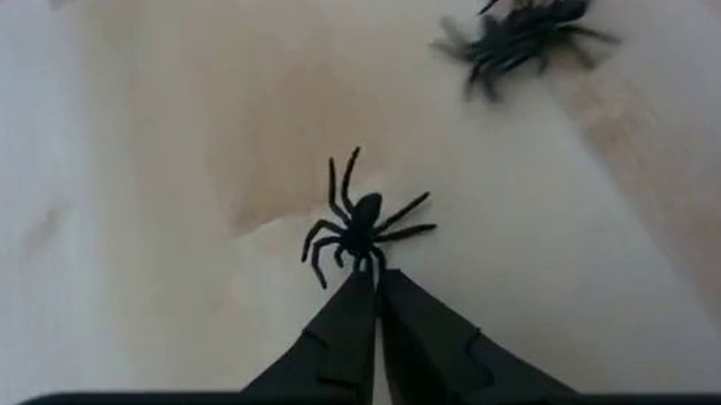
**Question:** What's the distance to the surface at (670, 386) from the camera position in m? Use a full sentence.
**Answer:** The z-distance from the camera to the surface at (670, 386) is 0.092 metres.

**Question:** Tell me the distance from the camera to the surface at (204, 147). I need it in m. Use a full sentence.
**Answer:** The range from the camera to the surface at (204, 147) is 0.134 metres.

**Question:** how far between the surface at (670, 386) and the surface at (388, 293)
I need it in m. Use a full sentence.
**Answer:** The real-world distance between the surface at (670, 386) and the surface at (388, 293) is approximately 0.057 metres.

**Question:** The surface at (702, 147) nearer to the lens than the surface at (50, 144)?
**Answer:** yes

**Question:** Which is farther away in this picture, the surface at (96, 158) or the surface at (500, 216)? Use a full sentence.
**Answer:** Between the surface at (96, 158) and the surface at (500, 216), the object deeper in the scene is the surface at (96, 158).

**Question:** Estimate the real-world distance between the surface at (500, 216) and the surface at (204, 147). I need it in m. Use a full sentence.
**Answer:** The estimated distance from the surface at (204, 147) to the surface at (500, 216) is 0.083 metres.

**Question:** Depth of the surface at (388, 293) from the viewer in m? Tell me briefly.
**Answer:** The depth of the surface at (388, 293) is 0.093 metres.

